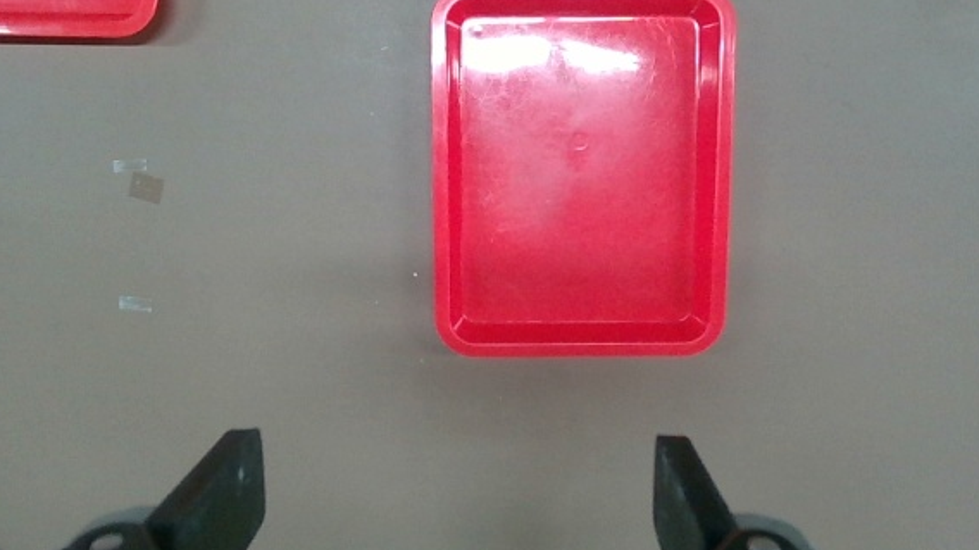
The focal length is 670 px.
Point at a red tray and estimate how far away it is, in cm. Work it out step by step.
Pixel: (583, 95)
Edges: (435, 169), (729, 169)
Apparent span = 729 - 435 = 294 px
Real span ≈ 26.1 cm
Depth = focal length * real span / apparent span = 670 * 26.1 / 294 = 59.5 cm
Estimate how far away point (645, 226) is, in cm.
62.5
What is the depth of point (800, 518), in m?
0.661
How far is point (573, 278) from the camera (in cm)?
63.0
